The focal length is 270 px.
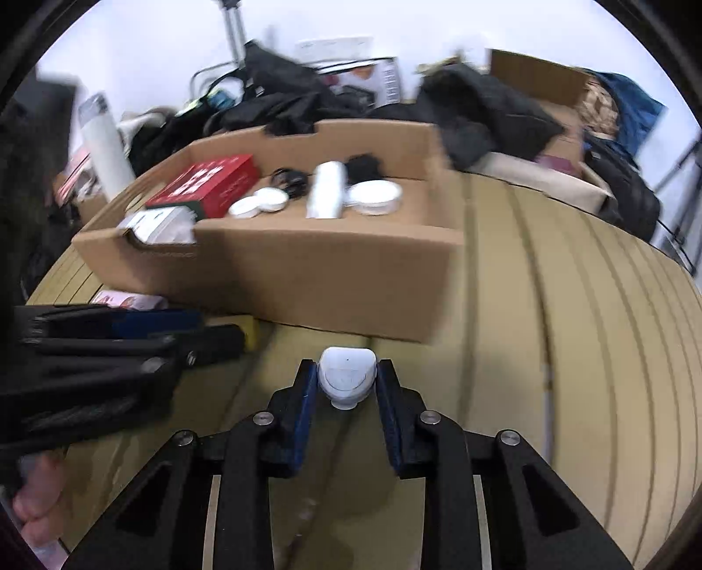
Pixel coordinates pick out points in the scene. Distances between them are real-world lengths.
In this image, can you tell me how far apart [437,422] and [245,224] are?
104 mm

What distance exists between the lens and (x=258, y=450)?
61 mm

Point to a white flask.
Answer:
(108,145)

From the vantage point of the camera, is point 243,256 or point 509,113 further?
point 509,113

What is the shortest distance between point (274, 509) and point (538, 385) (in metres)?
0.154

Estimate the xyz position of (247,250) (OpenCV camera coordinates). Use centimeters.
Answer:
(-4.4, -2.1, 11.4)

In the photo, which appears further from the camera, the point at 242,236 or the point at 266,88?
the point at 266,88

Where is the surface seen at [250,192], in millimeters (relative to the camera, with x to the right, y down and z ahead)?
(-107, -117, 273)

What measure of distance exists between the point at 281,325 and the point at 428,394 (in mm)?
93

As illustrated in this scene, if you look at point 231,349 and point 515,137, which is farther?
point 515,137

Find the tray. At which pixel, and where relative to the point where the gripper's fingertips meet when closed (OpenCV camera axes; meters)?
(334, 281), offset (-0.006, -0.044, -0.012)

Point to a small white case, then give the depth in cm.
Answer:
(348, 375), 11.5 cm

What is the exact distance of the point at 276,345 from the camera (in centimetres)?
15.2

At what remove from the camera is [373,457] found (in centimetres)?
10.9

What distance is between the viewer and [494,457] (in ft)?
0.191

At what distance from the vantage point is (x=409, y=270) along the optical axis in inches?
4.08

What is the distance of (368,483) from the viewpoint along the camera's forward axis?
0.331 feet

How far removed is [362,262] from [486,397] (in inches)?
3.83

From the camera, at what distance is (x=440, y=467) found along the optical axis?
5.3cm

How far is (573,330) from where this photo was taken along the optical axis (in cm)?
14.1
